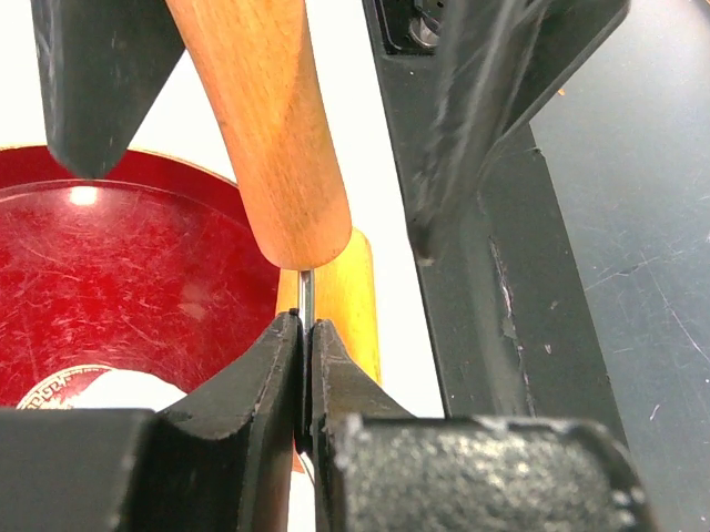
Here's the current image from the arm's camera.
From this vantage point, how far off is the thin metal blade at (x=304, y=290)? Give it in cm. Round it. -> about 14 cm
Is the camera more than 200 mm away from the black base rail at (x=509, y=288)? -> yep
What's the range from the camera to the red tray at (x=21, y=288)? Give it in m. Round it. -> about 0.24 m
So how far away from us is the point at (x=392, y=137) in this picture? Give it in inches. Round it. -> about 14 in
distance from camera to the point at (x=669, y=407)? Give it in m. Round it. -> about 0.36 m
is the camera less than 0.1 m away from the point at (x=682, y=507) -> nope
